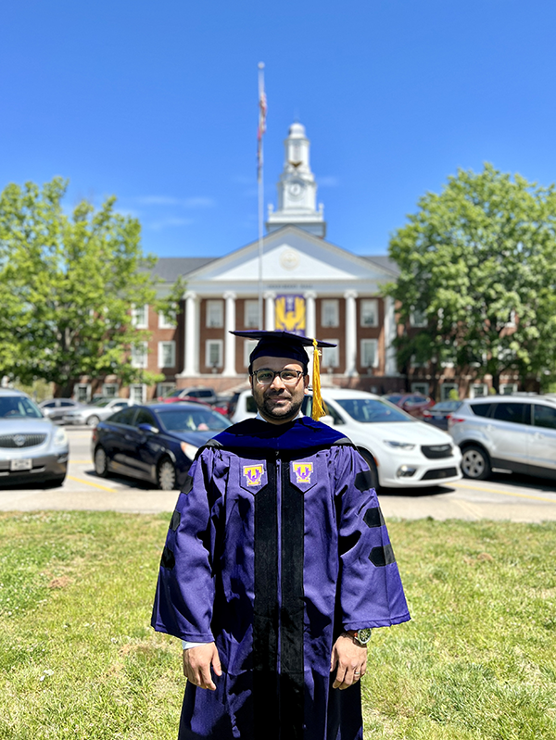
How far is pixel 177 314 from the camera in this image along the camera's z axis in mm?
52688

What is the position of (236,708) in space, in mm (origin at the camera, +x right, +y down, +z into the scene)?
(-143, 1175, 2061)

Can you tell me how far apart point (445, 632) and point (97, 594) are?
8.57ft

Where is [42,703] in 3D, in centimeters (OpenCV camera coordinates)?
(-123, 174, 310)

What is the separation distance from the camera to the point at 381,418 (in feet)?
34.8

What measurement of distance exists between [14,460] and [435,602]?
7.44 meters

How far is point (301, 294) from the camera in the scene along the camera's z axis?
5100cm

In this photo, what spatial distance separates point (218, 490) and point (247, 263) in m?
50.1

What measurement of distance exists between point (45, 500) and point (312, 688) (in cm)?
758

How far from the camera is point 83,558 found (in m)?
5.58

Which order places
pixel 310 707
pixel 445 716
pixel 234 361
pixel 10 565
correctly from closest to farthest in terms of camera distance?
pixel 310 707 < pixel 445 716 < pixel 10 565 < pixel 234 361

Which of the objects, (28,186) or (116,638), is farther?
(28,186)

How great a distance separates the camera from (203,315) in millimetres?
53594

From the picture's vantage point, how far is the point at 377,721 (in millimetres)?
3035

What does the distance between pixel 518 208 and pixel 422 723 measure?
120 ft

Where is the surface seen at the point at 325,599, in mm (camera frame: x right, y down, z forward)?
(167, 806, 2086)

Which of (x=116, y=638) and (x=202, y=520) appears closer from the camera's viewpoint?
(x=202, y=520)

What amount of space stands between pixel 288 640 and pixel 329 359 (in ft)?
159

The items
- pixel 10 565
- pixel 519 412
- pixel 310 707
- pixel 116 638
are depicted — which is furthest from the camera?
pixel 519 412

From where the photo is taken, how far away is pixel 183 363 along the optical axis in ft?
175

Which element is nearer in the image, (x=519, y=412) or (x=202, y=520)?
(x=202, y=520)

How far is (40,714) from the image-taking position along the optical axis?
9.86ft

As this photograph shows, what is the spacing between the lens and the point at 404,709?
3131mm
